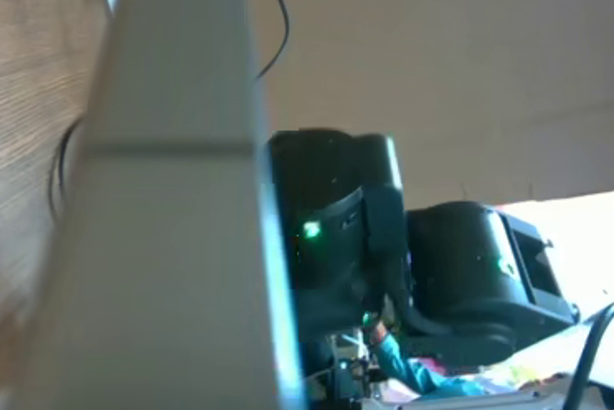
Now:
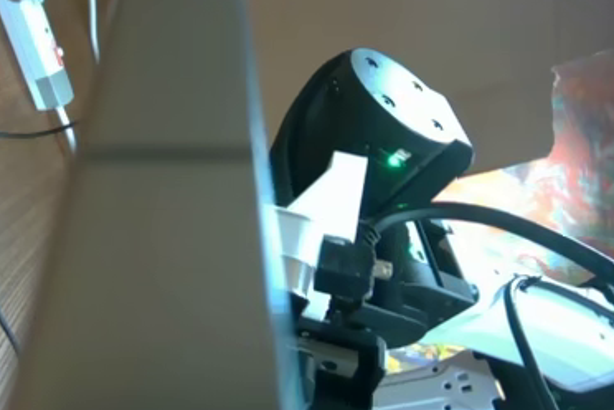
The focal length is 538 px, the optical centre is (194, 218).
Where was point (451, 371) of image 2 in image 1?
[554, 397]
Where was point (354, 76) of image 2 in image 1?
moved
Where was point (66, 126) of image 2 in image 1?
hidden
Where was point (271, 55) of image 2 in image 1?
[373, 60]
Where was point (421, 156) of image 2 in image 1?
moved
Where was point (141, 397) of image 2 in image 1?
on the gripper
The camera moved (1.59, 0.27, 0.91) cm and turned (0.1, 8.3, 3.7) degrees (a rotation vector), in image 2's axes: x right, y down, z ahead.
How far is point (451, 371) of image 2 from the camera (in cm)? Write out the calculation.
Match in image 1: (554, 397)
Lens distortion: small
Without the rotation = (554, 397) rotated by (-0.1, -8.3, -3.7) degrees = (460, 364)
Parallax in x = 460 - 451 = 9 px, too small to triangulate
Estimated depth ~ 45.1 cm
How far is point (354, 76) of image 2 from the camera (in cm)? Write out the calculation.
Match in image 1: it moved, so can't triangulate
Estimated depth ~ 21.2 cm
